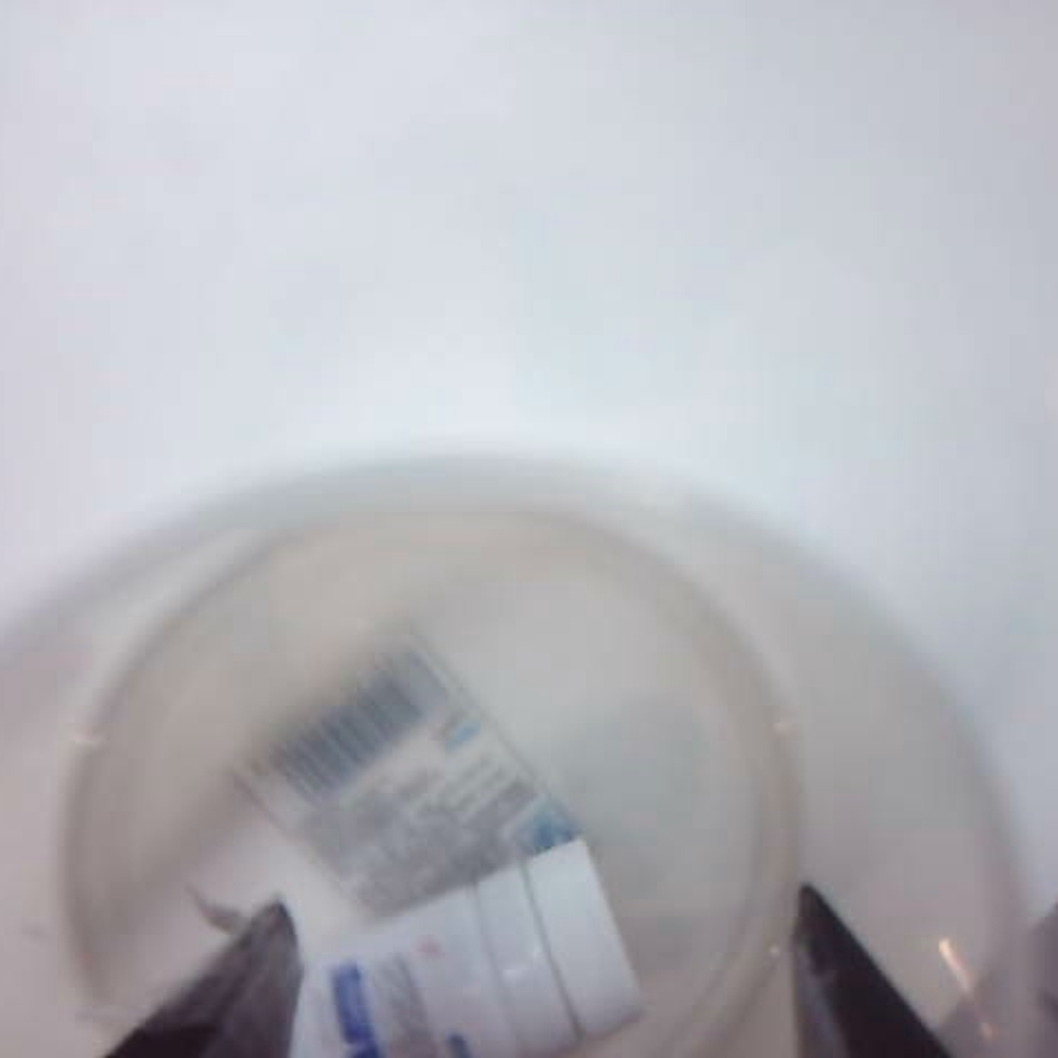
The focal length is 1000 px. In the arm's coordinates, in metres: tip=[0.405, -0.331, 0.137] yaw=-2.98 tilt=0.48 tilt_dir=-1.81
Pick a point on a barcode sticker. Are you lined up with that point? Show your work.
Barcode sticker: at (397, 783)
Where the gripper would land: (488, 696)
Gap right in the picture ≈ -0.016 m
Gap up in the picture ≈ -0.017 m
Picture right, in the arm's axes = (cos(yaw), sin(yaw)) = (cos(-2.98), sin(-2.98)) = (-0.987, -0.161)
Picture up, in the arm's axes = (-sin(yaw), cos(yaw)) = (0.161, -0.987)
Move = gap right × picture right + gap up × picture up = -0.016 × (-0.987, -0.161) + (-0.017) × (0.161, -0.987) = (0.013, 0.019) m
New position = tip + move = (0.405, -0.331) + (0.013, 0.019) = (0.418, -0.312) m
Distance to move = √(0.013² + 0.019²) = 0.023 m
Lined up (within 0.02 m)? 0.023 ≥ 0.02, so no
